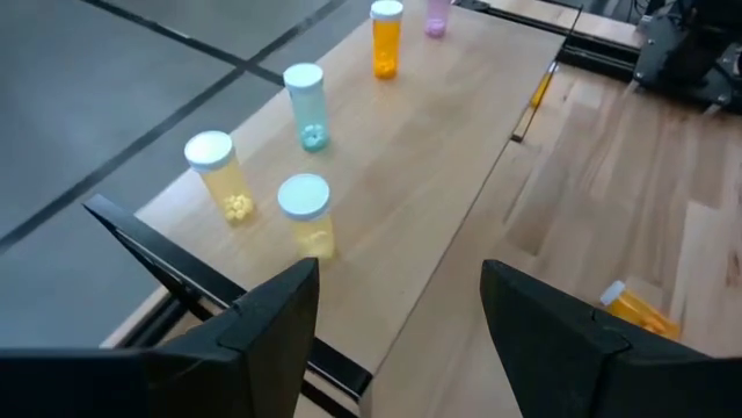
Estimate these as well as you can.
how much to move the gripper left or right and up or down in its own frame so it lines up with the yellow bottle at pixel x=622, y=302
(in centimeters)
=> right: 22.9 centimeters, down: 14.9 centimeters
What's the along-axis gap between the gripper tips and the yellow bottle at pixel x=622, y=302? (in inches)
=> about 8.3 inches
